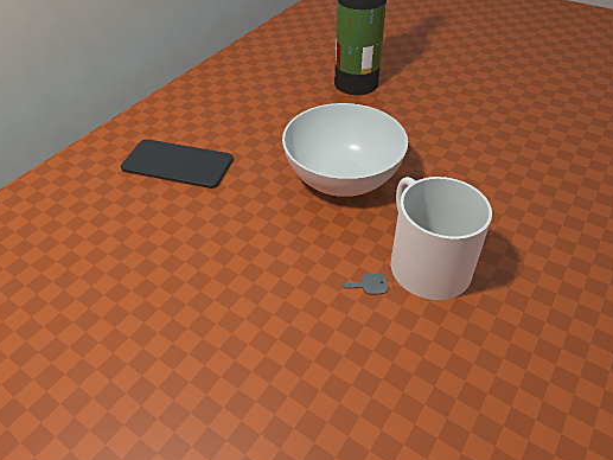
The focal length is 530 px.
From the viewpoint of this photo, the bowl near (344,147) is 0.766 m away.
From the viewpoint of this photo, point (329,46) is 1.003 m away.
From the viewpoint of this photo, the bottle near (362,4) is 0.768 m away.
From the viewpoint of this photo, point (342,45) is 0.831 m away.
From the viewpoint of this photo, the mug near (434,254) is 0.547 m away.
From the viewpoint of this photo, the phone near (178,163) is 0.750 m away.
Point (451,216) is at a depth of 0.620 m.
